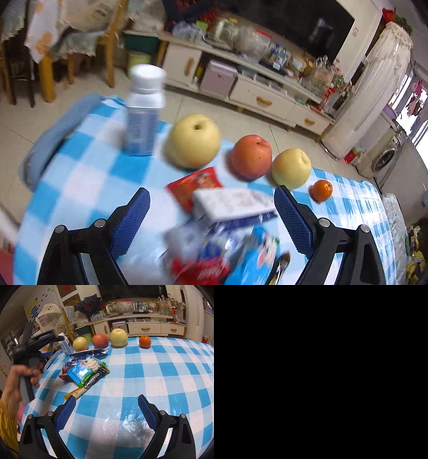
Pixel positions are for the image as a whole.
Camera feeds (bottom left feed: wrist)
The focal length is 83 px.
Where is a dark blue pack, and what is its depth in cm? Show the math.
Pixel: (89, 353)
Opposite edges: (70, 357), (108, 350)
Size in the image = sqrt((108 - 70)^2 + (357 - 350)^2) = 39 px
True size ≈ 14.5 cm
Depth = focal length * true size / size in the image = 83 * 14.5 / 39 = 30.9 cm
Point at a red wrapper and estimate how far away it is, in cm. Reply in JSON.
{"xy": [64, 376], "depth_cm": 24.4}
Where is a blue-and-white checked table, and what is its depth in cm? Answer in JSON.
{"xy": [133, 368], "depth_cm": 24.0}
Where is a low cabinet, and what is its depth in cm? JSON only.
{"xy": [133, 327], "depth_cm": 109.5}
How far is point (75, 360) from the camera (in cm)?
28.5
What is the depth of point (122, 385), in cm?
20.8
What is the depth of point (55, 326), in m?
1.061
